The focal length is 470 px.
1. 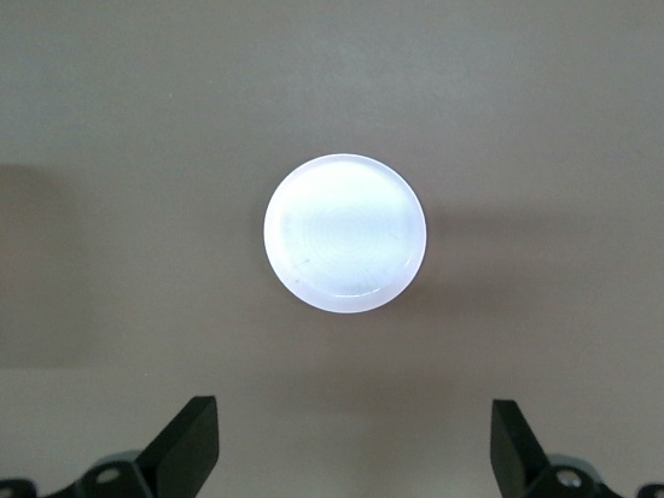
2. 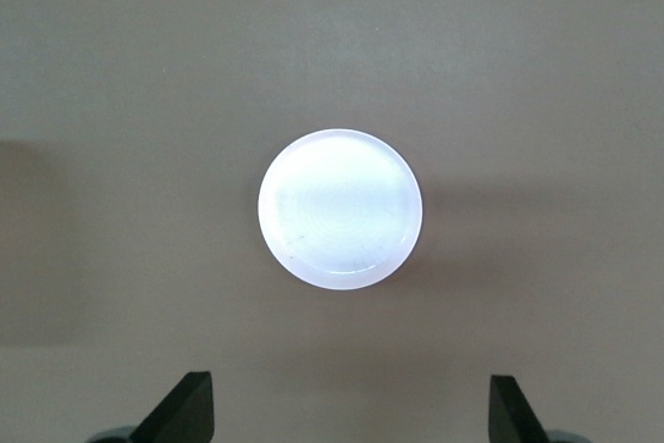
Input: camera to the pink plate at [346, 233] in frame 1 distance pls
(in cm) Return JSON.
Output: {"result_cm": 54.5}
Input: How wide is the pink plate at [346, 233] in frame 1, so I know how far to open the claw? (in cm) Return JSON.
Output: {"result_cm": 18.6}
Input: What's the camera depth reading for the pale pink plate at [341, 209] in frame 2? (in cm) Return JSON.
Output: {"result_cm": 54.5}
